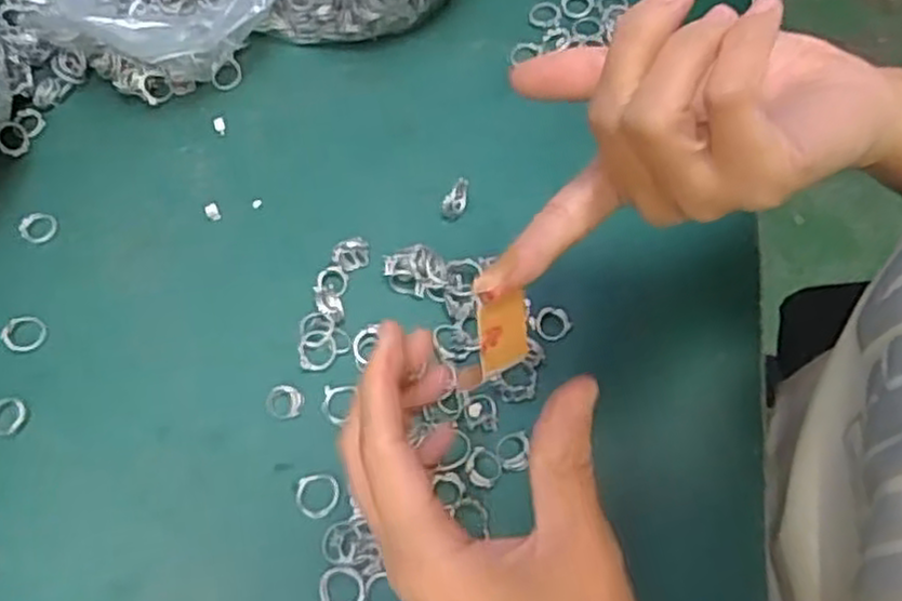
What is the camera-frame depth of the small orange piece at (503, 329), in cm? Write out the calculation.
Edges: (491, 293), (496, 376)
Real size across the view ≈ 2.7 cm
Size in the image = sqrt((496 - 491)^2 + (376 - 293)^2) = 83 px
Focal length ≈ 790 px
Distance from the camera = focal length * real size / size in the image = 790 * 2.7 / 83 = 25.7 cm
